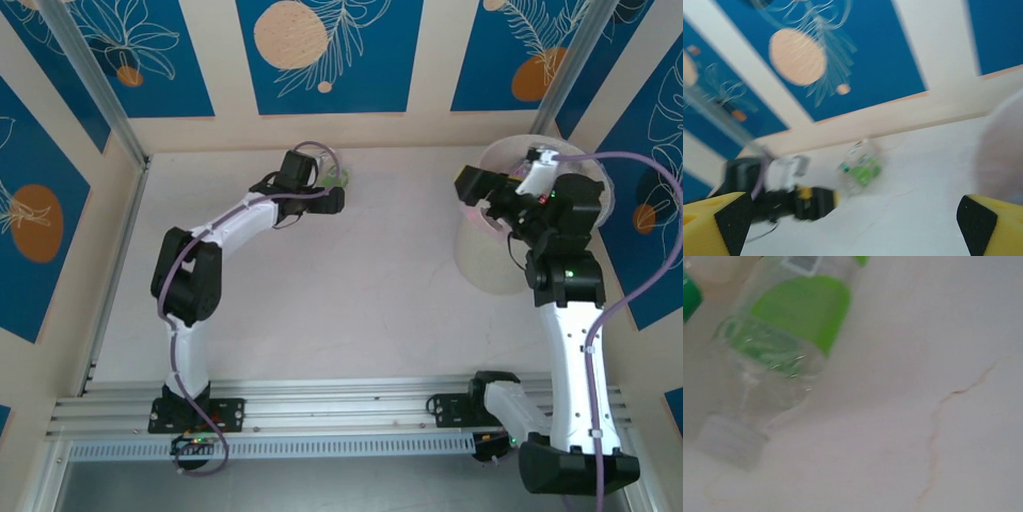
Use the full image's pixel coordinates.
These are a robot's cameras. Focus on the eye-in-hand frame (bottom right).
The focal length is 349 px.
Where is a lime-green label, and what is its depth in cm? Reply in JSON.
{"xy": [789, 315], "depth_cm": 17.0}
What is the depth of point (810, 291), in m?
0.175
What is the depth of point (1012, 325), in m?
0.271
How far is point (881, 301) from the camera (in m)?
0.249
